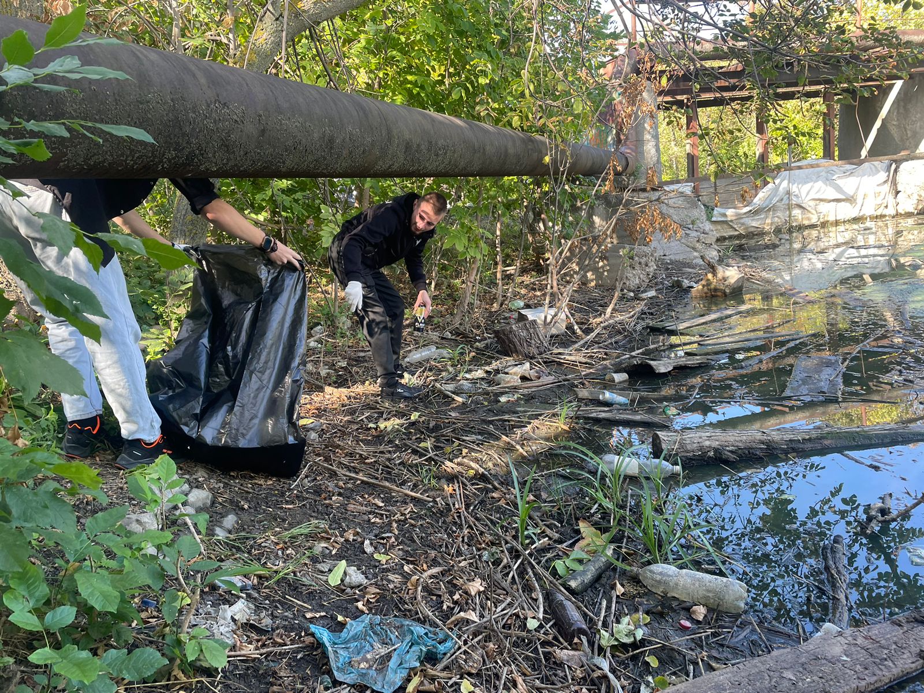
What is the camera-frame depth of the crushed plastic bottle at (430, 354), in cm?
542.2
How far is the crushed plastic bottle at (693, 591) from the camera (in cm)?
243.9
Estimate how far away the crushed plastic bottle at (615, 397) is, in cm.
448.0
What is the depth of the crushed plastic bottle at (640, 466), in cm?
329.7
